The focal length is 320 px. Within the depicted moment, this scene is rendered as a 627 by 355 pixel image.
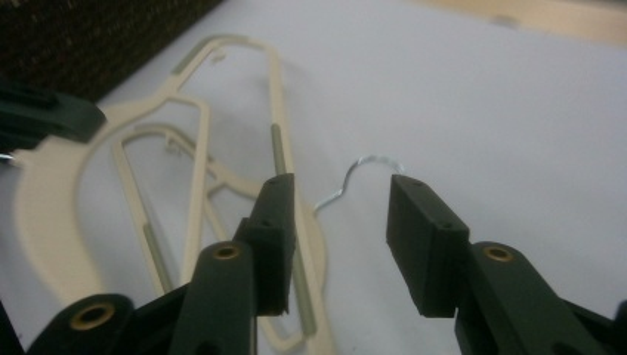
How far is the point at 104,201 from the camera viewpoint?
0.305m

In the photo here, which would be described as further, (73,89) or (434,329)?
(73,89)

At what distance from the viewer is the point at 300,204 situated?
0.259 meters

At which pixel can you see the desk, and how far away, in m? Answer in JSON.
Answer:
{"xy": [479, 95], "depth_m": 0.281}

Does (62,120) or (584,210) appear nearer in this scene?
(62,120)

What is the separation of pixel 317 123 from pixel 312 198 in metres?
0.080

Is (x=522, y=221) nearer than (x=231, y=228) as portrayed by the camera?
Yes

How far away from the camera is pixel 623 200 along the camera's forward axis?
209mm

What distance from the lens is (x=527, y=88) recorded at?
274mm

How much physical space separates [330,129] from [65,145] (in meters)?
0.199

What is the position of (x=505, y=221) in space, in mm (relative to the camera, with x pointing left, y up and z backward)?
(-132, -29, -219)

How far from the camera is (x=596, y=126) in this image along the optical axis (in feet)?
0.791

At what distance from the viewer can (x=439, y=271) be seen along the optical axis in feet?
0.245

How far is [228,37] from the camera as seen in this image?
409mm

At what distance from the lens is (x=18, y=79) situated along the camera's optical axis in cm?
32.6

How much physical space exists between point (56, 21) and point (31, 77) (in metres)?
0.064

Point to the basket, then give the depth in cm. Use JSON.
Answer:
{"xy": [89, 37], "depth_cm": 35.4}

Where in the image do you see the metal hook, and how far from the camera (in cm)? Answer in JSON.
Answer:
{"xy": [357, 163], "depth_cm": 27.0}

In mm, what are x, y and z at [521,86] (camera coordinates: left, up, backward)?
(-182, 80, -277)
